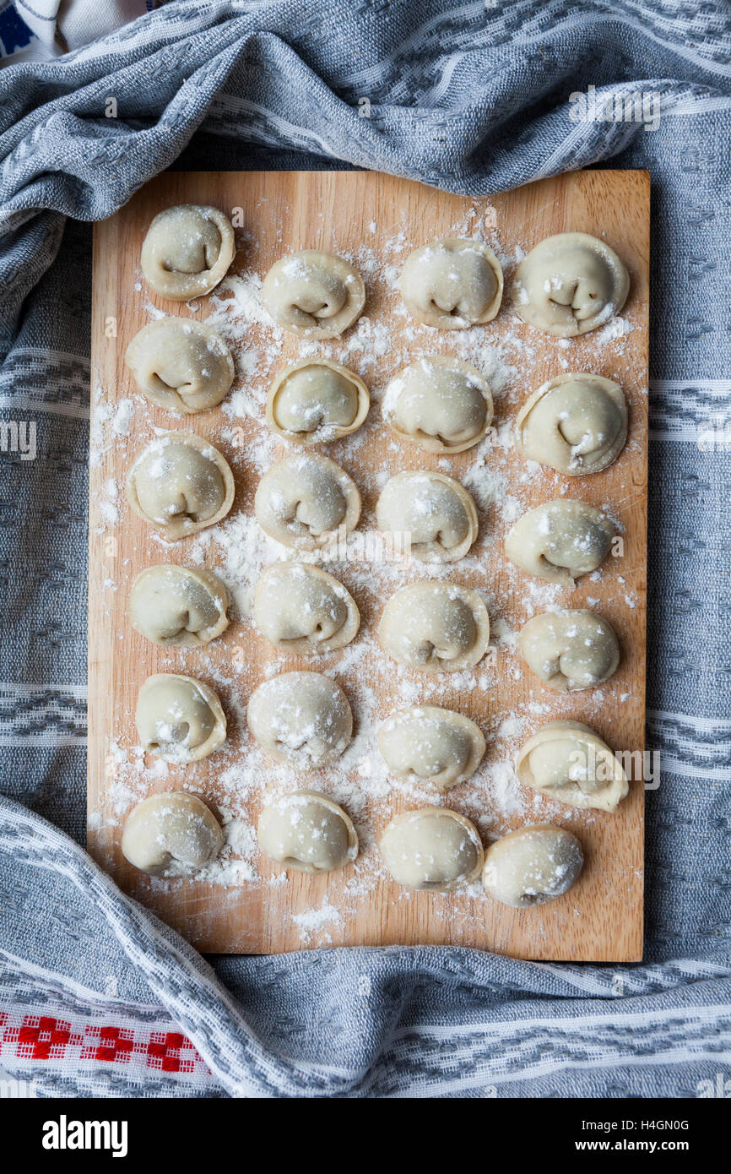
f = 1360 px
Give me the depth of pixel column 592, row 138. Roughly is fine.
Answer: 55 cm.
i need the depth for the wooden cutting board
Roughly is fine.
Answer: 57 cm.
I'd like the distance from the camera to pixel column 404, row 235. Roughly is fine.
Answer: 56 cm.
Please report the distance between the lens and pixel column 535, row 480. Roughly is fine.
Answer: 56 cm.
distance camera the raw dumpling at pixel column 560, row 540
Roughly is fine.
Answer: 55 cm.
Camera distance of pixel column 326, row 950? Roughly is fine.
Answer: 56 cm.
